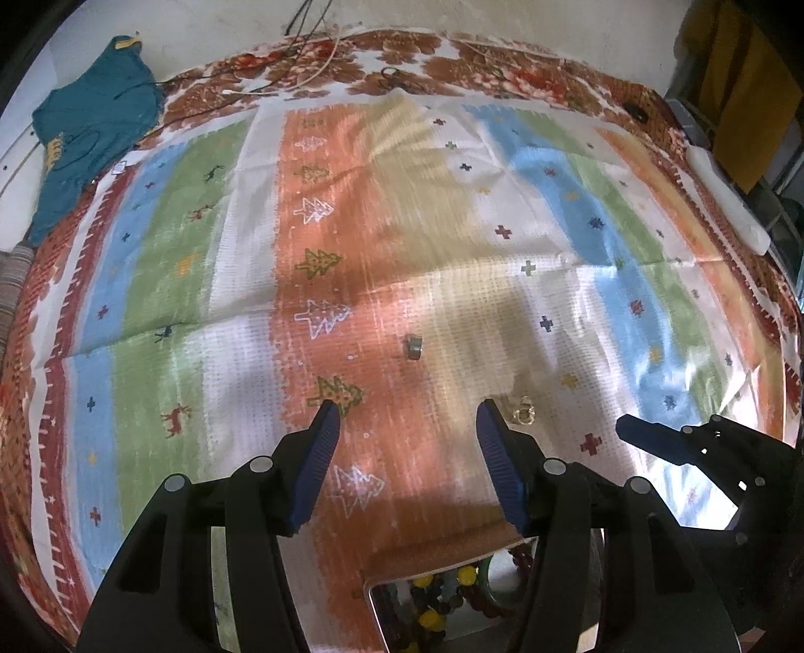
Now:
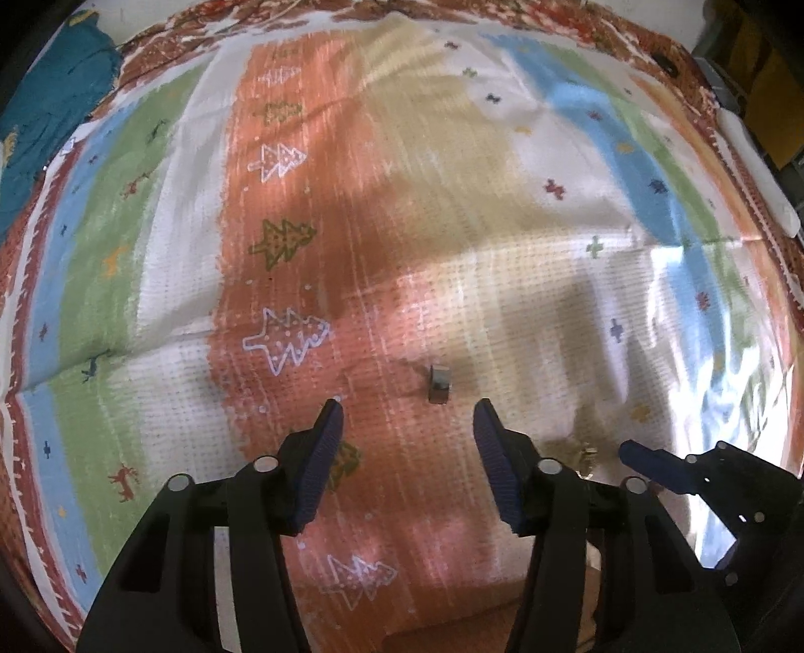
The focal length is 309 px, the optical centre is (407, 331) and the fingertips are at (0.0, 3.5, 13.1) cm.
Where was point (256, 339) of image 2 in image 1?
[303, 314]
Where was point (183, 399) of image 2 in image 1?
[244, 353]
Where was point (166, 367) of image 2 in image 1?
[236, 330]
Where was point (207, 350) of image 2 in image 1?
[269, 319]
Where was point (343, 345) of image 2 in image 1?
[357, 322]
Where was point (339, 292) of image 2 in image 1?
[356, 291]
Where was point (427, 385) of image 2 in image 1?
[407, 351]
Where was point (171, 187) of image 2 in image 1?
[232, 219]
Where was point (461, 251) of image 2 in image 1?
[431, 270]
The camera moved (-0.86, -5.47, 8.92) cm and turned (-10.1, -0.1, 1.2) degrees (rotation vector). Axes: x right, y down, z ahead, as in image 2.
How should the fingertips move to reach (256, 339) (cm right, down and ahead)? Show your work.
Match in image 1: (303, 314)
Lens distortion: small
With the camera's turn undone = (303, 314) rotated by (10.1, 0.1, -1.2) degrees = (300, 261)
Disparity in y = 261 - 339 = -78 px
Pixels from centre = 261 - 331 = -70 px
Depth = (focal length * move down - pixels from centre * move ahead) / disparity = (309 * (-5.47) - (-70) * 8.92) / (-78) = (-1690.23 - (-624.4)) / (-78) = -1065.83 / (-78) = 13.7 cm
Right of the camera ≈ -7.3 cm
Down from the camera ≈ 0.4 cm
From the fingertips = (right, down, depth) - fingertips = (-7.3, 0.4, 13.7) - (0.0, 3.5, 13.1) = (-7.3, -3.1, 0.6) cm
Between the fingers? no
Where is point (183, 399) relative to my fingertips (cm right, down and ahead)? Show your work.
Match in image 1: (244, 353)
Lens distortion: too large to triangulate
Depth by eye ≈ 12.9 cm
Right of the camera ≈ -11.8 cm
Down from the camera ≈ 3.6 cm
From the fingertips = (right, down, depth) - fingertips = (-11.8, 3.6, 12.9) - (0.0, 3.5, 13.1) = (-11.8, 0.1, -0.2) cm
Between the fingers? no
